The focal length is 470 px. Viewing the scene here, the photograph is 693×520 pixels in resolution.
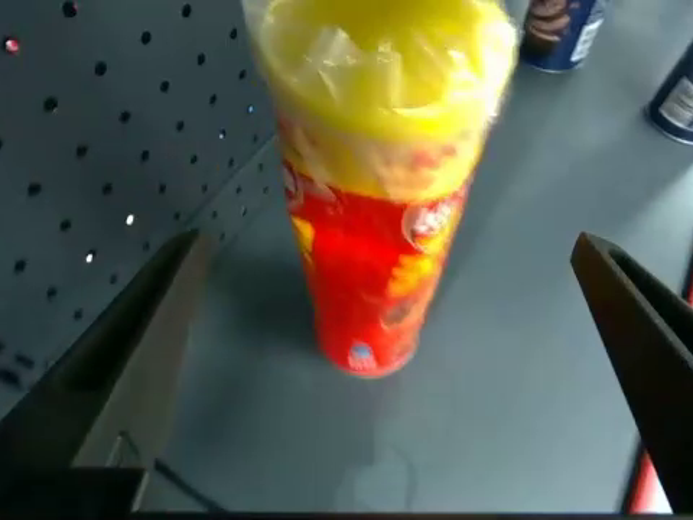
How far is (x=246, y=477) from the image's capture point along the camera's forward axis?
262mm

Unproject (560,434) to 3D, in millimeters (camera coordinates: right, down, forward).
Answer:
(123, 100, 268)

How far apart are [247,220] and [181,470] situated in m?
0.17

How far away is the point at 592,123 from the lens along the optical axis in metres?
0.41

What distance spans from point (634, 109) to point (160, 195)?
0.40 meters

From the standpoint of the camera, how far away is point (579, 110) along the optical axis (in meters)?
0.42

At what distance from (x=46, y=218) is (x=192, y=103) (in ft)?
0.30

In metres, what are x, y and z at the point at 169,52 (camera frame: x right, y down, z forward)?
(-0.084, -0.098, 0.230)

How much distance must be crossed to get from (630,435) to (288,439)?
0.20m

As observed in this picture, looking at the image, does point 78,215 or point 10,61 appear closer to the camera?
point 10,61

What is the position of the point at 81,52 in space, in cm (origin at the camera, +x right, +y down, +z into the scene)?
(-10.6, -8.3, 19.4)

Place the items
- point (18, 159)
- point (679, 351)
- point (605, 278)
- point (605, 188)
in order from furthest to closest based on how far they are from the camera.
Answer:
point (605, 188) → point (18, 159) → point (605, 278) → point (679, 351)

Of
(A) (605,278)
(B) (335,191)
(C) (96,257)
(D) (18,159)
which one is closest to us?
(A) (605,278)

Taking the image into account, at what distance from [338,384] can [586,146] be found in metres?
0.29

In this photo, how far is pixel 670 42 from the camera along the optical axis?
1.561 ft

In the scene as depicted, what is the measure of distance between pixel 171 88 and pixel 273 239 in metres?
0.13

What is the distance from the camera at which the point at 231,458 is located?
267 millimetres

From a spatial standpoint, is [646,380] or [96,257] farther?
[96,257]

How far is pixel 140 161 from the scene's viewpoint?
24.3 cm

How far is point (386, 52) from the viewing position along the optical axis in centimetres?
12.6

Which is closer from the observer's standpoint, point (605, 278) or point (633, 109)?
point (605, 278)

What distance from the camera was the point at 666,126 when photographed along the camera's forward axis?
0.40 metres

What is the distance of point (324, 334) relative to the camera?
0.27 m
